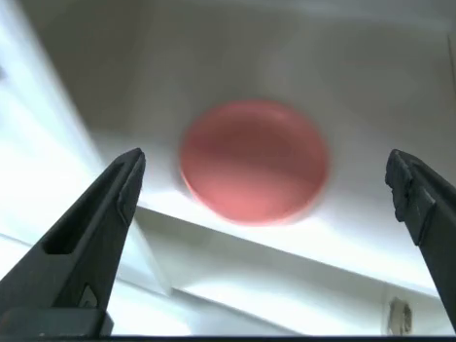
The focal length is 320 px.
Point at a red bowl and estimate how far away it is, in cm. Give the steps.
Pixel: (254, 156)
Edges: (180, 162), (328, 162)
Size in pixels = 328 − 180 = 148 px
Real size ≈ 16.0 cm
Depth = focal length × real size ÷ size in pixels = 320 × 16.0 ÷ 148 = 34.6 cm
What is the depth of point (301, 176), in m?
0.33
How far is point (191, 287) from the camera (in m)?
0.56
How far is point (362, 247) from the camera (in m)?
0.30
